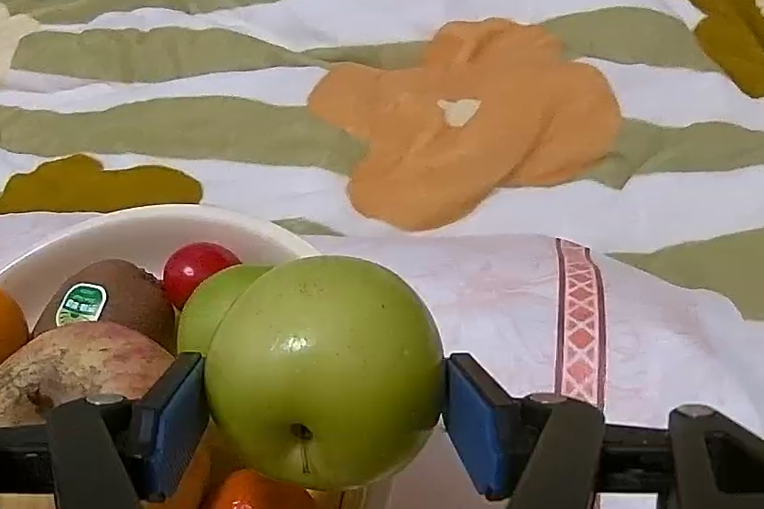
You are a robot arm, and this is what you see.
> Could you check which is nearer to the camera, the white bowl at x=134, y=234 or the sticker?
sticker
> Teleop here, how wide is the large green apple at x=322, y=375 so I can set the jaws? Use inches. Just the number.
1.8
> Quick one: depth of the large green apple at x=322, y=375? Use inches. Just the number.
4.8
